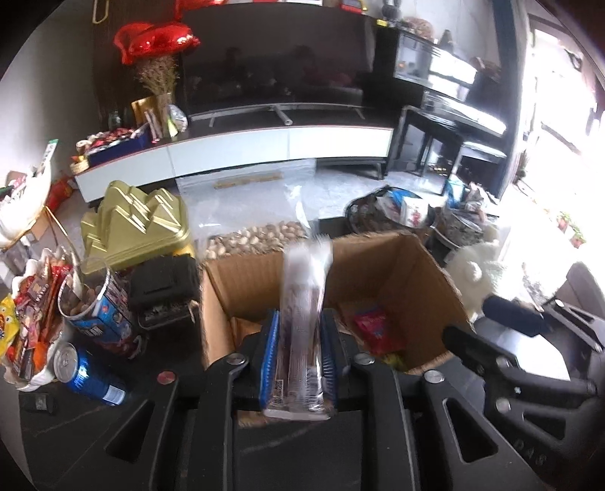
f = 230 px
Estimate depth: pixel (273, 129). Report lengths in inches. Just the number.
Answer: 41.5
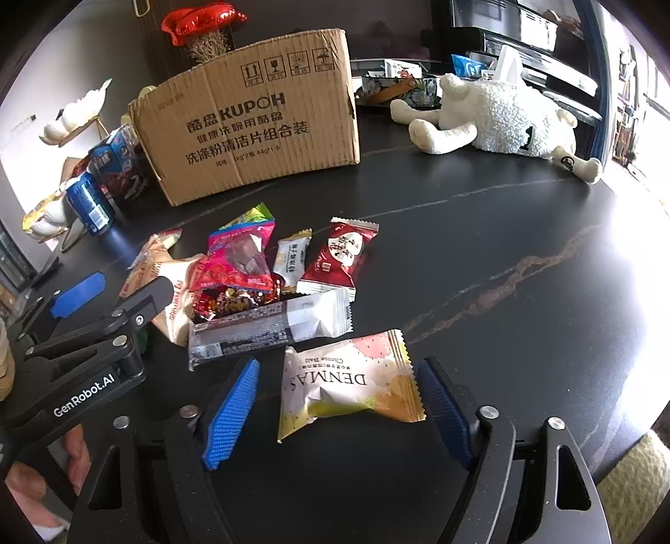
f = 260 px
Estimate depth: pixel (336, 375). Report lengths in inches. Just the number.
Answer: 4.1
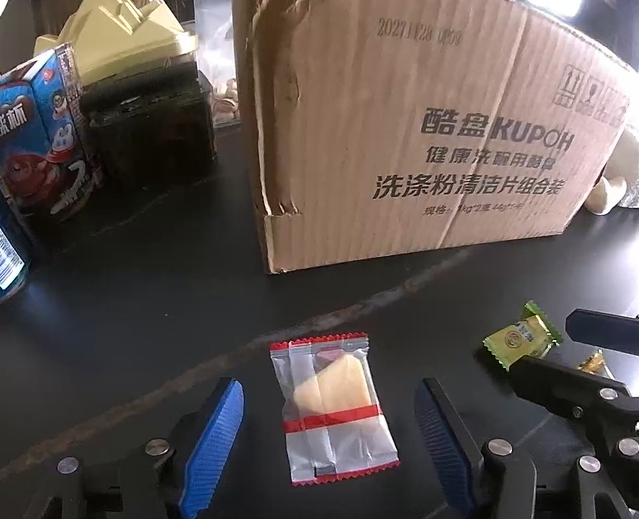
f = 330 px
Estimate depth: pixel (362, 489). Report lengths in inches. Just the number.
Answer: 4.2
